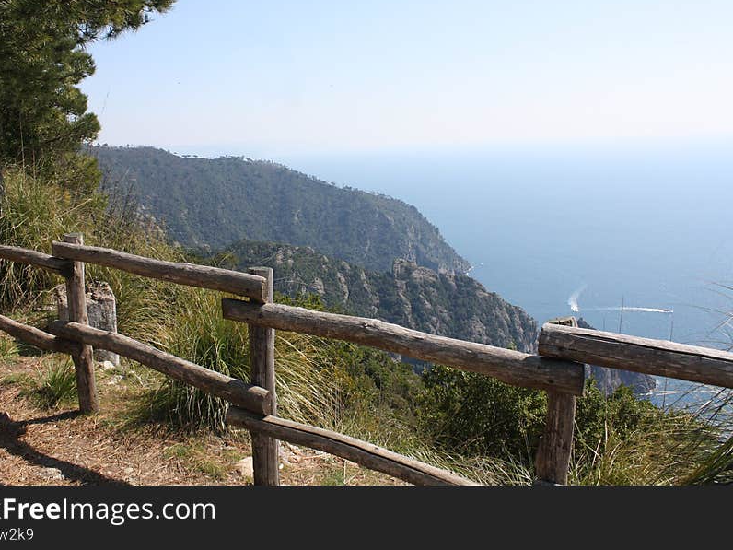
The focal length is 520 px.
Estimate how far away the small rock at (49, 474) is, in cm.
349.1
